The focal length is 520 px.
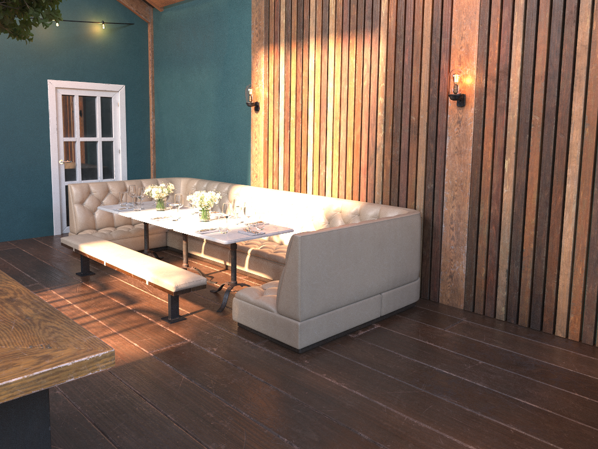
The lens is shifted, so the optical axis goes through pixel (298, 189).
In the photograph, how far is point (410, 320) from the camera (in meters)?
4.34

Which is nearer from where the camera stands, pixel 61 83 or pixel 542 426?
pixel 542 426

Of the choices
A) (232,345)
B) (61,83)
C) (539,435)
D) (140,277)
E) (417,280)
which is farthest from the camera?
(61,83)

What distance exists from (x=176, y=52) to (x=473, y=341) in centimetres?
592

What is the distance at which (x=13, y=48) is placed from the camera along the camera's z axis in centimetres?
687

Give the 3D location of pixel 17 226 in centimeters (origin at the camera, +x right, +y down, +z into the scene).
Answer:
(-388, 51, 712)

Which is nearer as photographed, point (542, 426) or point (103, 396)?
point (542, 426)

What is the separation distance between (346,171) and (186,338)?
2459 millimetres

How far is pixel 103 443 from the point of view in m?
2.60

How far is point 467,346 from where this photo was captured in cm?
382

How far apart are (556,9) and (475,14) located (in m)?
0.65

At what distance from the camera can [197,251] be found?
6.16 meters

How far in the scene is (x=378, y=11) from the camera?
5.02 meters

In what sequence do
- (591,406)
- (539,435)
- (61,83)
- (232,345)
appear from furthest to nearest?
1. (61,83)
2. (232,345)
3. (591,406)
4. (539,435)

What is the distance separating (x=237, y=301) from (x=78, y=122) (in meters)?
4.85

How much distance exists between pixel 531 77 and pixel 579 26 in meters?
0.47

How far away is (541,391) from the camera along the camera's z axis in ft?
10.4

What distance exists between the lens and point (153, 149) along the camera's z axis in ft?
27.5

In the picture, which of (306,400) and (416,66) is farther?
(416,66)

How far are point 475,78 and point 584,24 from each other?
90 centimetres

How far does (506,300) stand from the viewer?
4321 mm

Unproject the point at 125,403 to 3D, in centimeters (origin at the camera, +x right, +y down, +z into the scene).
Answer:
(-100, 123, 297)

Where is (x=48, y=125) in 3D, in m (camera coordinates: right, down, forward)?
(-3.53, -0.90, 7.28)
